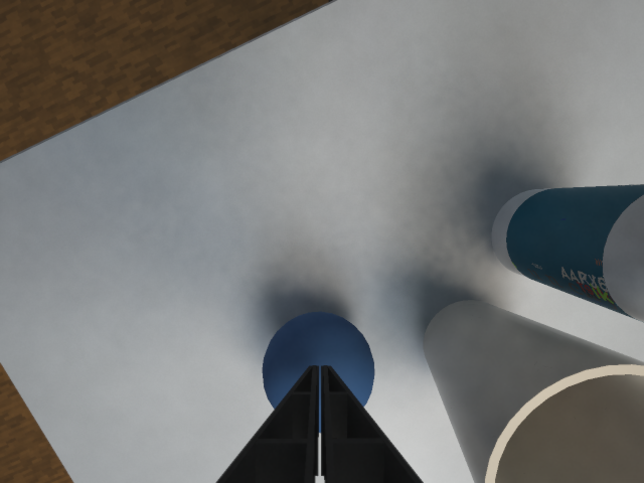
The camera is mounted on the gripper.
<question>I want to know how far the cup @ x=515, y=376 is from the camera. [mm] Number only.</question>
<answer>106</answer>
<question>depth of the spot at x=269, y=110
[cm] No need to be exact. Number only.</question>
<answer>18</answer>
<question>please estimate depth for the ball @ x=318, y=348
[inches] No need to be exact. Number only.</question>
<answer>6</answer>
